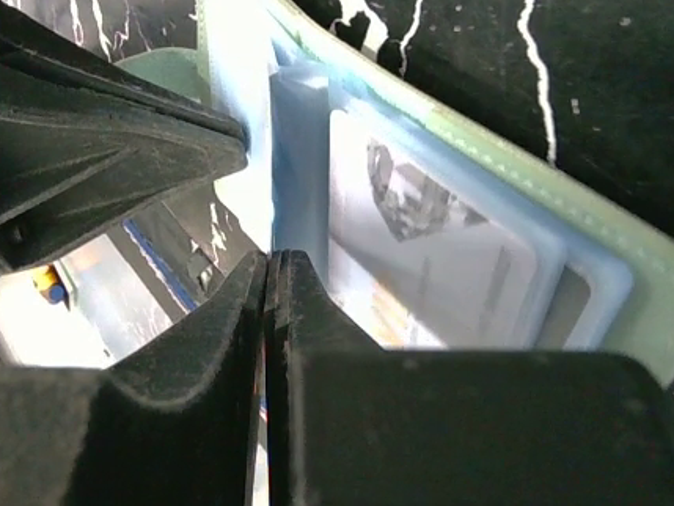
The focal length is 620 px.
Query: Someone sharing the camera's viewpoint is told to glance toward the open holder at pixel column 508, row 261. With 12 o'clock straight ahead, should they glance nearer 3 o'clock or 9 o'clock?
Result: 3 o'clock
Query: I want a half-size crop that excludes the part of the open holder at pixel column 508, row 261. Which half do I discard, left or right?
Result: right
